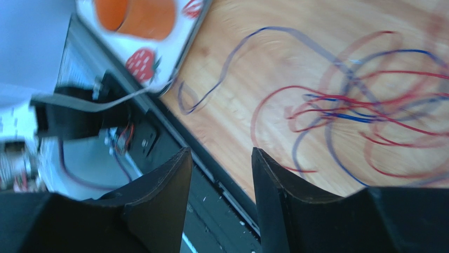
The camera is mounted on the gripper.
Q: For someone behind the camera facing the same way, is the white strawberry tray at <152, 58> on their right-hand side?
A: no
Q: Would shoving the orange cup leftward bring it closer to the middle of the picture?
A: no
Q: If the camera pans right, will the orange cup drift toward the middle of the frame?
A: no
